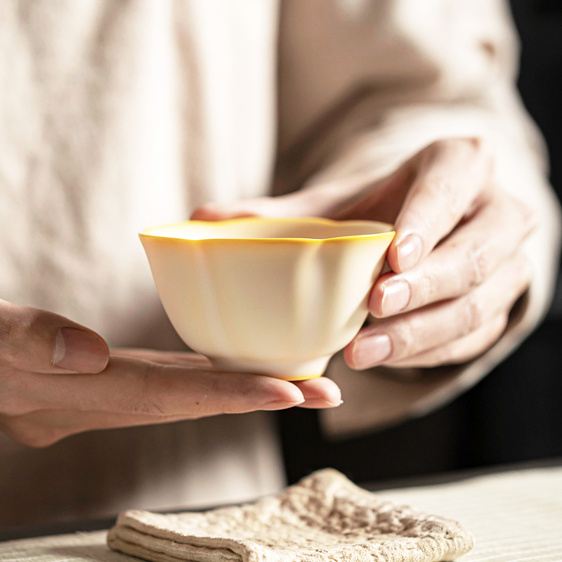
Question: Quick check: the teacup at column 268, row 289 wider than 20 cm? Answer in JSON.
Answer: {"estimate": false}

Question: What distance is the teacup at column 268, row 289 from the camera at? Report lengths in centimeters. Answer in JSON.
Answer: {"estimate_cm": 25.9}

